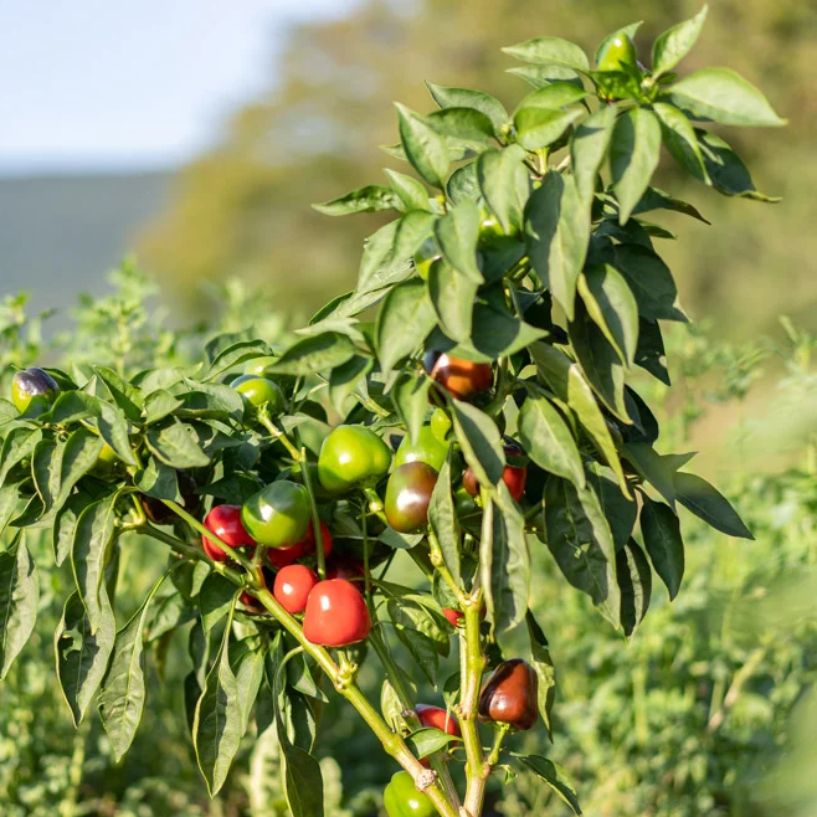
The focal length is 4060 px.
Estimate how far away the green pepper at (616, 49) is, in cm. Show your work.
Opposite edges: (617, 31), (617, 72)
True size ≈ 2.2 cm
Size in pixels = 72 − 31 = 41 px
Depth = focal length × true size ÷ size in pixels = 4060 × 2.2 ÷ 41 = 217.9 cm
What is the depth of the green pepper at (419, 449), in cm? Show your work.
Opposite edges: (396, 450), (447, 450)
True size ≈ 2.9 cm
Size in pixels = 447 − 396 = 51 px
Depth = focal length × true size ÷ size in pixels = 4060 × 2.9 ÷ 51 = 230.9 cm
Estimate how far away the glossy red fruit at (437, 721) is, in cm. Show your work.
Opposite edges: (414, 712), (459, 725)
True size ≈ 2.8 cm
Size in pixels = √((459 − 414)² + (725 − 712)²) = 47 px
Depth = focal length × true size ÷ size in pixels = 4060 × 2.8 ÷ 47 = 241.9 cm
